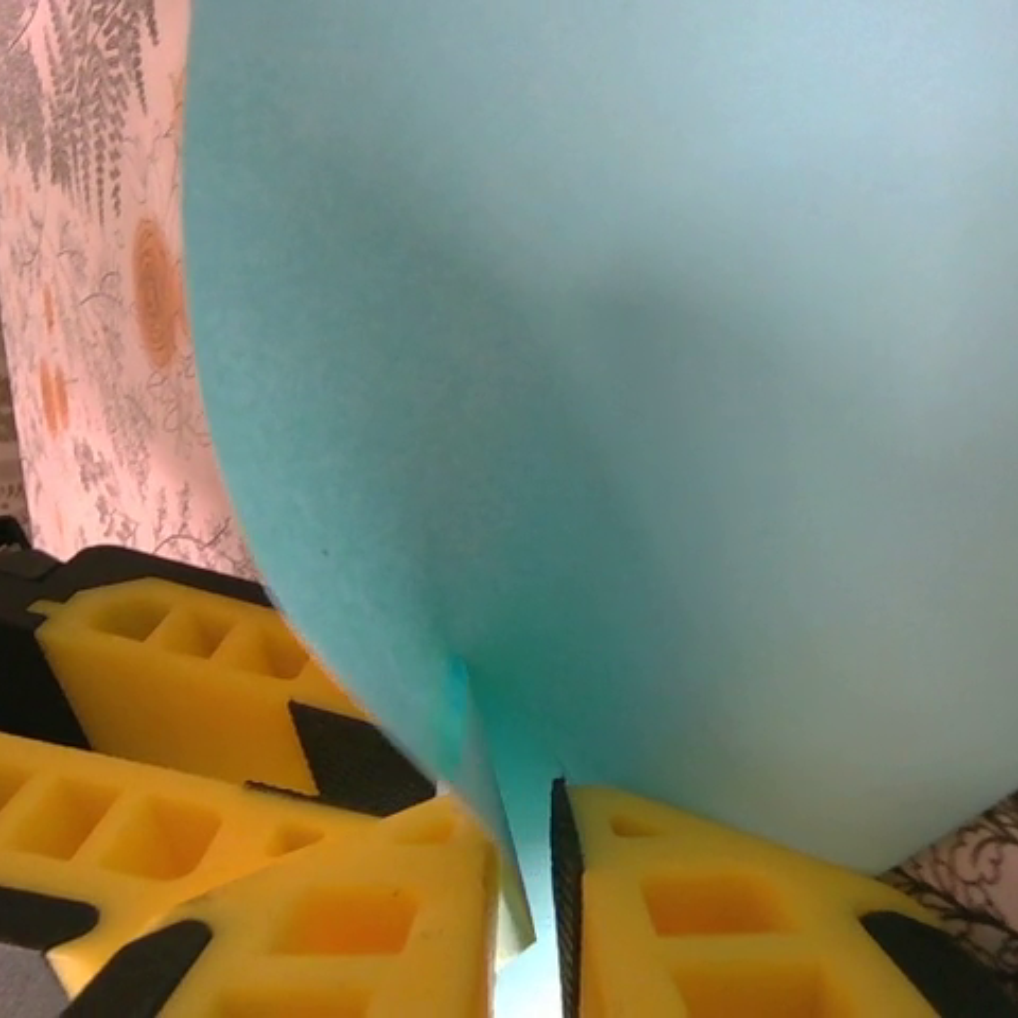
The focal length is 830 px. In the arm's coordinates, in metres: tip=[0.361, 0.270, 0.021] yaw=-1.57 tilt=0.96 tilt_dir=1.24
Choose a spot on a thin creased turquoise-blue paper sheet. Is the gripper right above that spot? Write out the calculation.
Thin creased turquoise-blue paper sheet: pixel (698, 372)
Spot straight below the gripper: (536, 823)
Error right in the picture ≈ 0.022 m
Error up in the picture ≈ 0.050 m
Picture right, in the arm's axes = (cos(yaw), sin(yaw)) = (cos(-1.57), sin(-1.57)) = (0.001, -1.000)
Picture up, in the arm's axes = (-sin(yaw), cos(yaw)) = (1.000, 0.001)
Move = error right × picture right + error up × picture up = 0.022 × (0.001, -1.000) + 0.050 × (1.000, 0.001) = (0.050, -0.022) m
New position = tip + move = (0.361, 0.270) + (0.050, -0.022) = (0.411, 0.248) m
Distance to move = √(0.050² + (-0.022)²) = 0.055 m
Lined up (within 0.02 m)? 0.055 ≥ 0.02, so no
